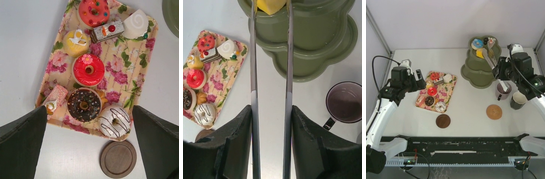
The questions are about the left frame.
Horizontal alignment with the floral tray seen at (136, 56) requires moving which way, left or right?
Right
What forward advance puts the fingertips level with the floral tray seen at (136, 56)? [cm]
21.9 centimetres
